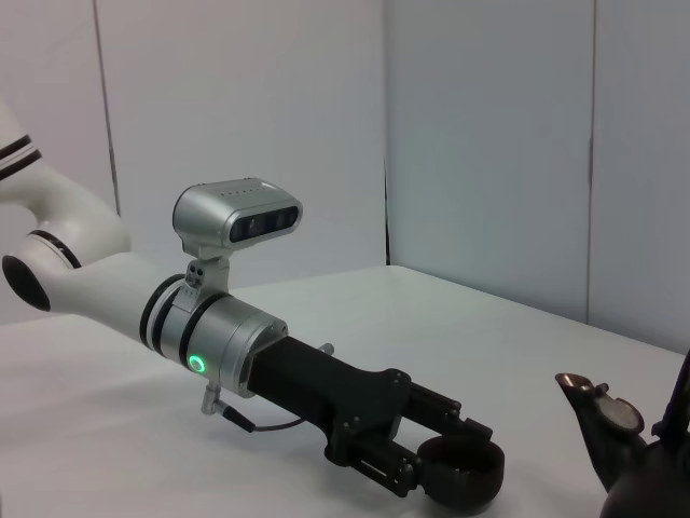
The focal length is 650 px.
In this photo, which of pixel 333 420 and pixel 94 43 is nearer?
pixel 333 420

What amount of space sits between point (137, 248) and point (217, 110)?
0.696ft

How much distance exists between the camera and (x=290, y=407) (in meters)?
0.406

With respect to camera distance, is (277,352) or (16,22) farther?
(16,22)

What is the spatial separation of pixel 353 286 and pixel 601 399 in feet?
2.040

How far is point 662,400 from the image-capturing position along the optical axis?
527 mm

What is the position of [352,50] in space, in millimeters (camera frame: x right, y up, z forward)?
(0, 308, 961)

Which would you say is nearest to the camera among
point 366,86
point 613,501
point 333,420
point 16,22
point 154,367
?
point 613,501

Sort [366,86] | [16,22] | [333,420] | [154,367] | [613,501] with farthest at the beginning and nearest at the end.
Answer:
[366,86] → [16,22] → [154,367] → [333,420] → [613,501]

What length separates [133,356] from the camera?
0.669m

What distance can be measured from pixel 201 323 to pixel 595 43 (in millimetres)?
493

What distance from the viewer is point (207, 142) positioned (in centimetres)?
88.1

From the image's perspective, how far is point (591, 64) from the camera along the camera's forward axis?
67.4cm

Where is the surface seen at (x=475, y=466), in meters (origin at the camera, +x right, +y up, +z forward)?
(0.075, -0.125, 0.397)

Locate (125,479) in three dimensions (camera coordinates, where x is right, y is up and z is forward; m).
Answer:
(-0.149, -0.144, 0.433)

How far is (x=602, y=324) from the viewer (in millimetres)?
712

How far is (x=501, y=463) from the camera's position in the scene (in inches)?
15.25

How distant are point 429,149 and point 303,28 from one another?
244mm

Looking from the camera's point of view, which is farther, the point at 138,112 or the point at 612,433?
the point at 138,112

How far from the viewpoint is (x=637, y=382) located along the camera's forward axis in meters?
0.563

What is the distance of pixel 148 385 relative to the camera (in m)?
0.589

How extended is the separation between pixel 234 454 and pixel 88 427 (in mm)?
131

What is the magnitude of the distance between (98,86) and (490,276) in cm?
54.7
